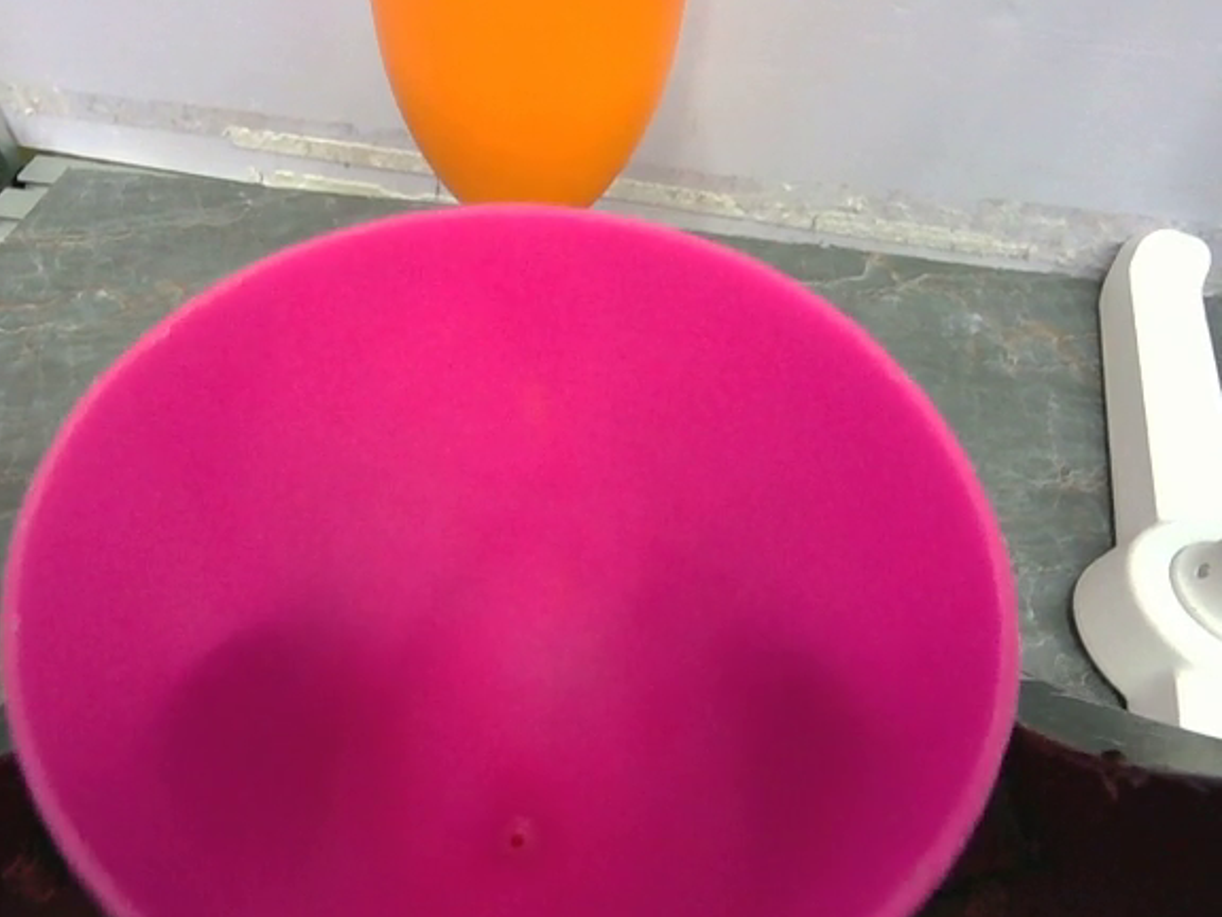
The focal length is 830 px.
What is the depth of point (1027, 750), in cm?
7.3
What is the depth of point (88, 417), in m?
0.08
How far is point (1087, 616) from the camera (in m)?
0.24
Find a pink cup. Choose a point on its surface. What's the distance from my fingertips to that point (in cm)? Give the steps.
Where the fingertips would meet: at (542, 587), depth ~ 14.9 cm
Pink cup: at (508, 610), depth ~ 12.2 cm
Forward = object depth - fingertip depth = 12.2 - 14.9 = -2.7 cm
Right of the fingertips ~ -0.5 cm
Down from the fingertips ~ 0.0 cm
Distance = sqrt(forward**2 + right**2 + down**2) = sqrt((-2.7)**2 + (-0.5)**2 + 0.0**2) = 2.7 cm
